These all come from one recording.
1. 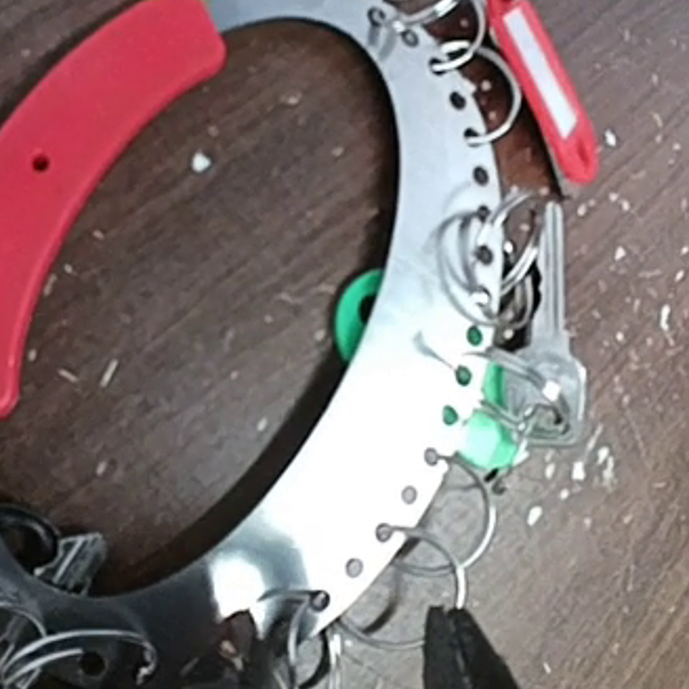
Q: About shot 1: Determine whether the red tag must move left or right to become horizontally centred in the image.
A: left
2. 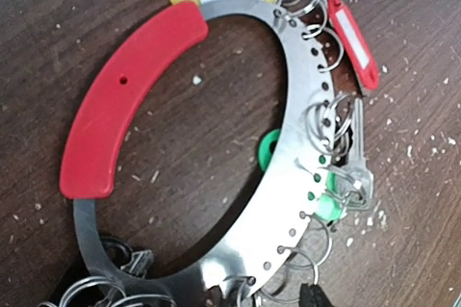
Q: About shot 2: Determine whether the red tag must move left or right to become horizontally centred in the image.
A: left
